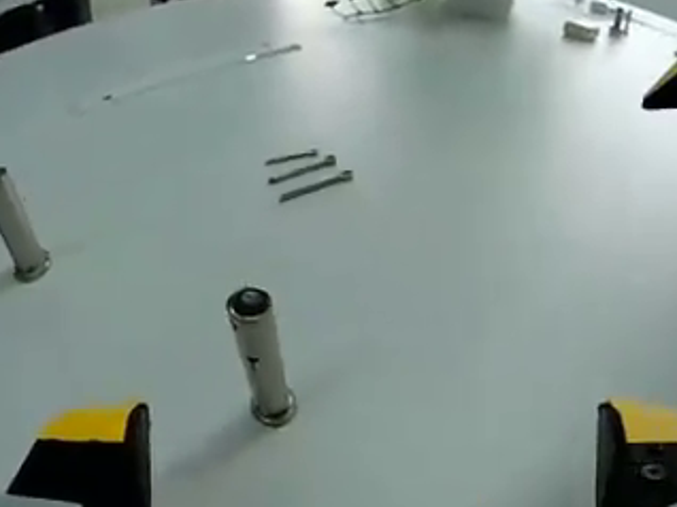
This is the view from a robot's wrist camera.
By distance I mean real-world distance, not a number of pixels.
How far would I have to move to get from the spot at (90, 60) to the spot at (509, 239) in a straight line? 62.1 cm
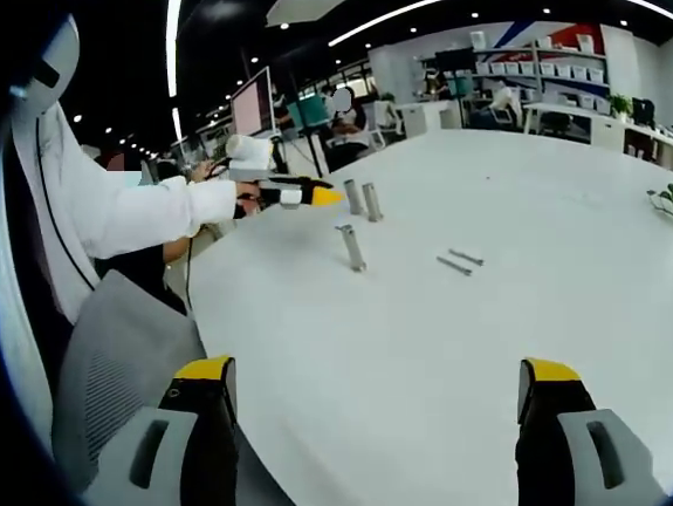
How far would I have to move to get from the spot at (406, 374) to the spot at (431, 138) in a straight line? 93.3 cm
